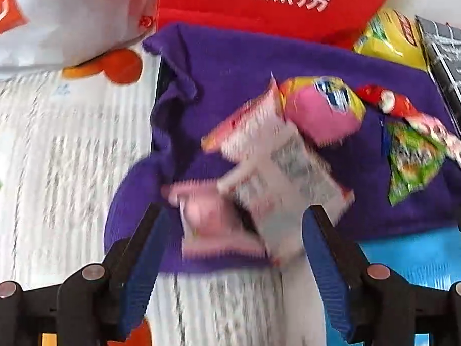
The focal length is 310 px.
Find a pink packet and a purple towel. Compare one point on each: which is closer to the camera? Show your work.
Pink packet: pixel (284, 177), depth ≈ 19.3 cm
Purple towel: pixel (219, 68), depth ≈ 30.4 cm
Depths: 19.3 < 30.4
Closer: pink packet
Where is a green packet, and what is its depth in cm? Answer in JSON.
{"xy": [416, 157], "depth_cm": 25.3}
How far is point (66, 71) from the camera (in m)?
0.27
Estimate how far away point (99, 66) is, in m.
0.28
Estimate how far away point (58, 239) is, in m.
0.19
